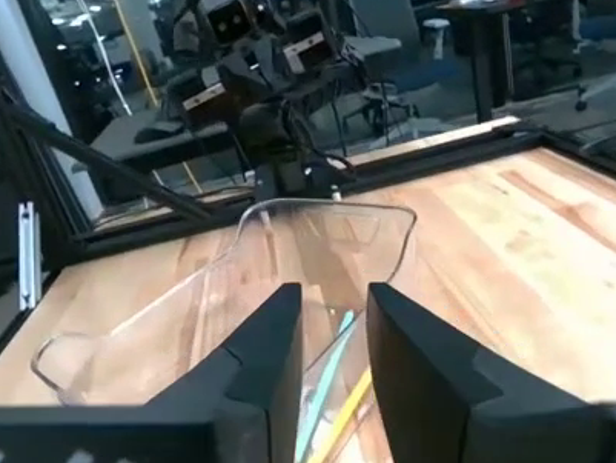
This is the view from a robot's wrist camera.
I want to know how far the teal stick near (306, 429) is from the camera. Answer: 34.6 centimeters
